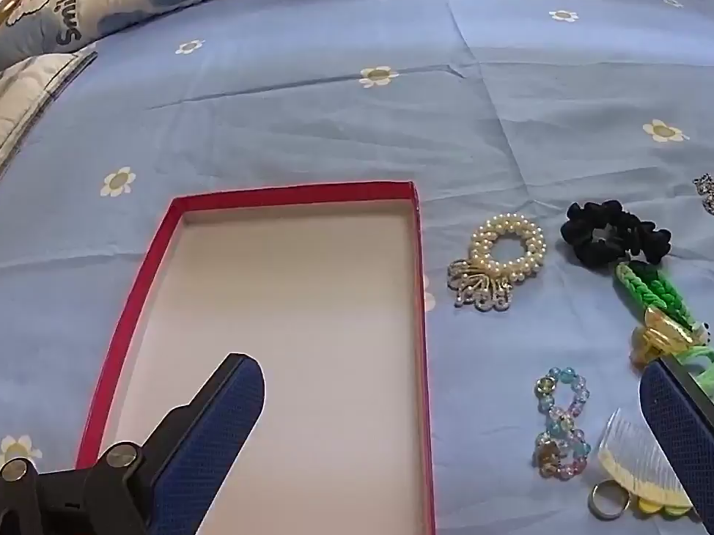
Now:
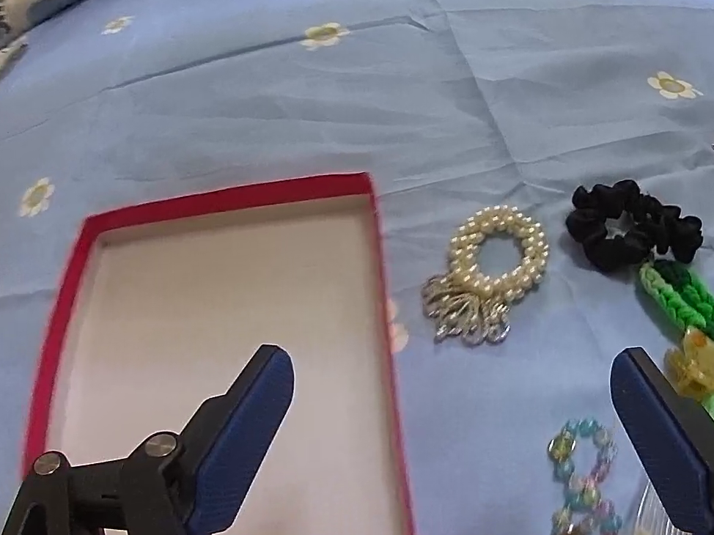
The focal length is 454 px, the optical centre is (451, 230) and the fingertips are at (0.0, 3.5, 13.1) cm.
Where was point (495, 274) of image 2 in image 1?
[503, 261]
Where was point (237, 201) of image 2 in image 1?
[304, 196]
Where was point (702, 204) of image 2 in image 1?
[677, 224]
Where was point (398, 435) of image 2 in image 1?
[423, 371]
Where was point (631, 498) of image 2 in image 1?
[600, 432]
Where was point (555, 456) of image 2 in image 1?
[539, 393]
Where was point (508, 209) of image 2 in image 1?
[517, 217]
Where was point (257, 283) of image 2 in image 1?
[318, 259]
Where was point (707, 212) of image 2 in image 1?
[680, 229]
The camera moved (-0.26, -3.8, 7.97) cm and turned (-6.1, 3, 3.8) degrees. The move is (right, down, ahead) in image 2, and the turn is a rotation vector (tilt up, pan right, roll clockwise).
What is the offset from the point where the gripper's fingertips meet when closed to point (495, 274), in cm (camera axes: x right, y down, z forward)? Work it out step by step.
In image 1: (503, 261)
Lens distortion: small
Corrected for the turn = (503, 261) rotated by (6.1, -3, -3.8) degrees = (479, 210)
Disparity in y = 210 - 274 = -64 px
Pixels from centre = 210 - 230 = -20 px
Depth = (focal length * move down - pixels from centre * move ahead) / disparity = (454 * (-3.8) - (-20) * 7.97) / (-64) = (-1725.2 - (-159.4)) / (-64) = -1565.8 / (-64) = 24.5 cm
Right of the camera = (x - centre x) * depth / focal length = (495 - 451) * 24.5 / 454 = 2.4 cm
Down from the camera = (y - centre y) * depth / focal length = (274 - 230) * 24.5 / 454 = 2.4 cm
From the fingertips = (right, down, depth) - fingertips = (2.4, 2.4, 24.5) - (0.0, 3.5, 13.1) = (2.4, -1.1, 11.4) cm
Between the fingers? no
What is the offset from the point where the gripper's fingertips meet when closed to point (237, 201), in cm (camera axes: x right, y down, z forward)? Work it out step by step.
In image 1: (304, 196)
Lens distortion: large, but it mostly cancels out here
Corrected for the turn = (304, 196) rotated by (6.1, -3, -3.8) degrees = (272, 157)
Disparity in y = 157 - 201 = -44 px
Pixels from centre = 157 - 230 = -73 px
Depth = (focal length * move down - pixels from centre * move ahead) / disparity = (454 * (-3.8) - (-73) * 7.97) / (-44) = (-1725.2 - (-581.81)) / (-44) = -1143.39 / (-44) = 26.0 cm
Right of the camera: about -13.3 cm
Down from the camera: about -1.8 cm
From the fingertips = (right, down, depth) - fingertips = (-13.3, -1.8, 26.0) - (0.0, 3.5, 13.1) = (-13.3, -5.3, 12.9) cm
Between the fingers? no
